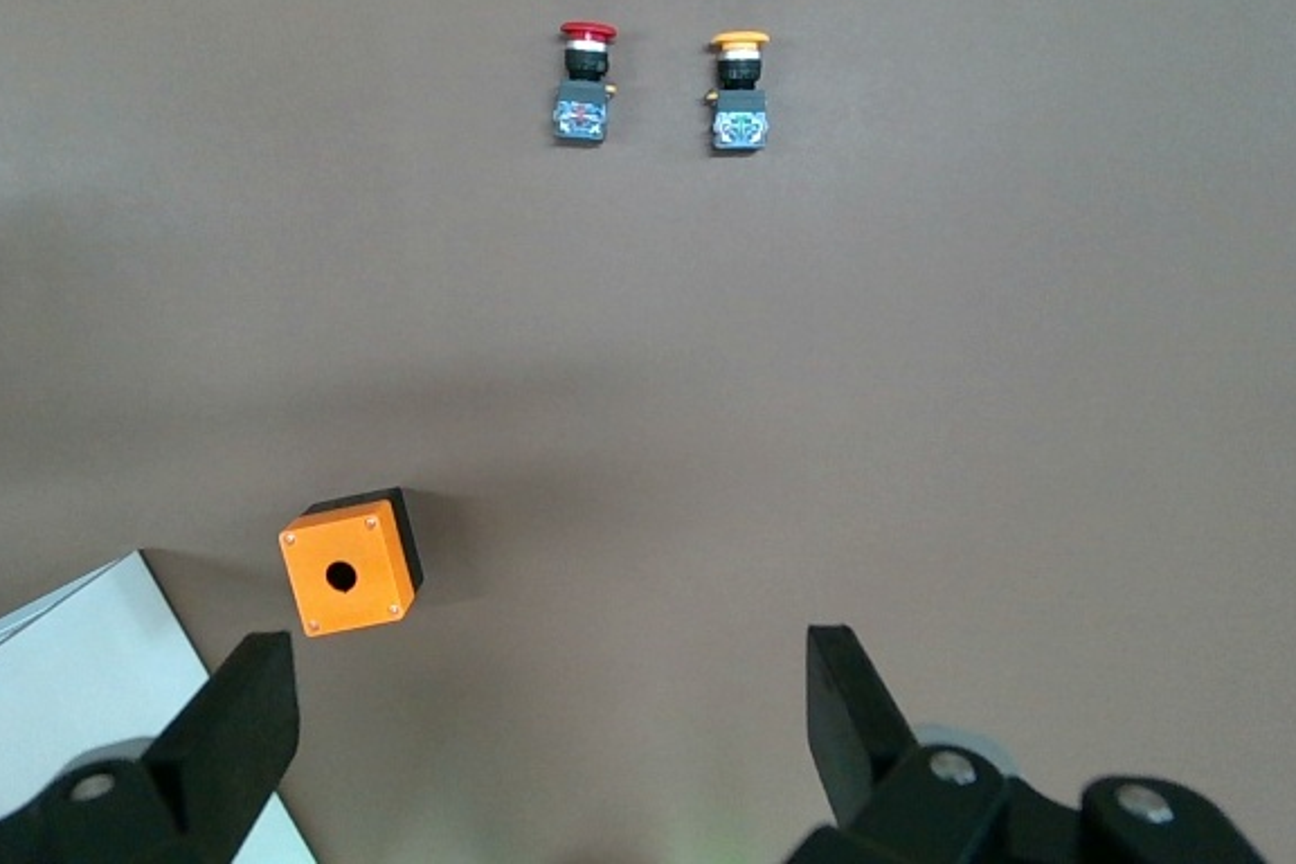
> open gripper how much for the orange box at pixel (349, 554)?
Roughly 3.4 in
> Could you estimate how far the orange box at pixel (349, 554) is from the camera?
Roughly 23.4 in
